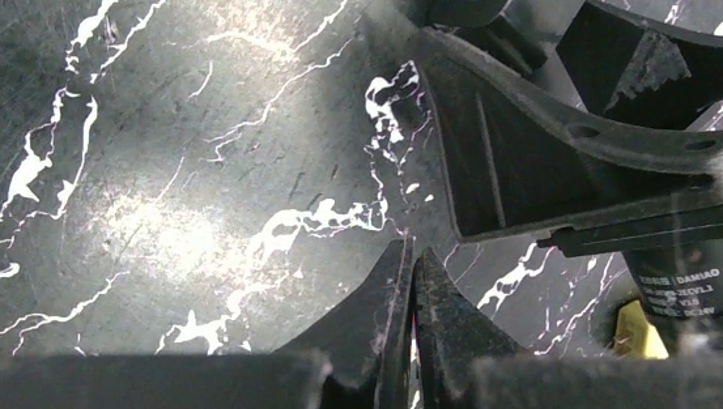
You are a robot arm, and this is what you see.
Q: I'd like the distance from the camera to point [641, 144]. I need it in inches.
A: About 5.8 in.
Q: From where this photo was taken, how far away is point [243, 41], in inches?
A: About 8.3 in.
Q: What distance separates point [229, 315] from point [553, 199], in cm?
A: About 14.6 cm.
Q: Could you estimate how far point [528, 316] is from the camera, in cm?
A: About 33.6 cm.
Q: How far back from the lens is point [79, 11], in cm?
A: About 18.8 cm.
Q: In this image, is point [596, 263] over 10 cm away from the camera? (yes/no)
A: Yes.
